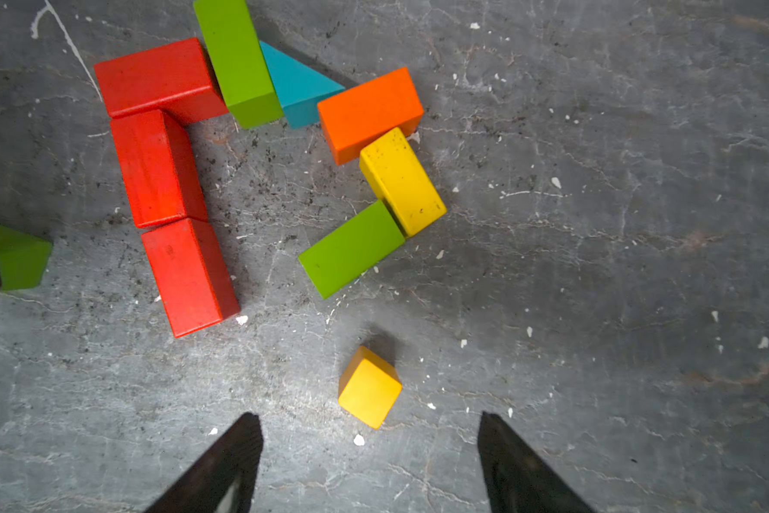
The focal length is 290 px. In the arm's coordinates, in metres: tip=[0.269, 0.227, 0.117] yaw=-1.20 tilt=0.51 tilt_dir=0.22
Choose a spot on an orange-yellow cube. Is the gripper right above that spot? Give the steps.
Orange-yellow cube: pixel (369, 388)
Where the gripper would land: (368, 354)
Gap right in the picture ≈ 0.001 m
Gap up in the picture ≈ -0.017 m
Picture right, in the arm's axes = (cos(yaw), sin(yaw)) = (cos(-1.20), sin(-1.20)) = (0.362, -0.932)
Picture up, in the arm's axes = (-sin(yaw), cos(yaw)) = (0.932, 0.362)
Move = gap right × picture right + gap up × picture up = 0.001 × (0.362, -0.932) + (-0.017) × (0.932, 0.362) = (-0.015, -0.007) m
New position = tip + move = (0.269, 0.227) + (-0.015, -0.007) = (0.254, 0.220) m
Distance to move = √((-0.015)² + (-0.007)²) = 0.017 m
Lined up (within 0.02 m)? 0.017 < 0.02, so yes
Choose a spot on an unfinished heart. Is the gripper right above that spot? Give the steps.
Unfinished heart: pixel (156, 169)
Where the gripper would land: (368, 354)
Gap right in the picture ≈ -0.122 m
Gap up in the picture ≈ 0.101 m
Picture right, in the arm's axes = (cos(yaw), sin(yaw)) = (cos(-1.20), sin(-1.20)) = (0.362, -0.932)
Picture up, in the arm's axes = (-sin(yaw), cos(yaw)) = (0.932, 0.362)
Move = gap right × picture right + gap up × picture up = -0.122 × (0.362, -0.932) + 0.101 × (0.932, 0.362) = (0.050, 0.150) m
New position = tip + move = (0.269, 0.227) + (0.050, 0.150) = (0.319, 0.377) m
Distance to move = √(0.050² + 0.150²) = 0.158 m
Lined up (within 0.02 m)? 0.158 ≥ 0.02, so no
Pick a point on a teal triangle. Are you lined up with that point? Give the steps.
Teal triangle: pixel (296, 88)
Where the gripper would land: (368, 354)
Gap right in the picture ≈ -0.044 m
Gap up in the picture ≈ 0.148 m
Picture right, in the arm's axes = (cos(yaw), sin(yaw)) = (cos(-1.20), sin(-1.20)) = (0.362, -0.932)
Picture up, in the arm's axes = (-sin(yaw), cos(yaw)) = (0.932, 0.362)
Move = gap right × picture right + gap up × picture up = -0.044 × (0.362, -0.932) + 0.148 × (0.932, 0.362) = (0.122, 0.095) m
New position = tip + move = (0.269, 0.227) + (0.122, 0.095) = (0.391, 0.322) m
Distance to move = √(0.122² + 0.095²) = 0.155 m
Lined up (within 0.02 m)? 0.155 ≥ 0.02, so no
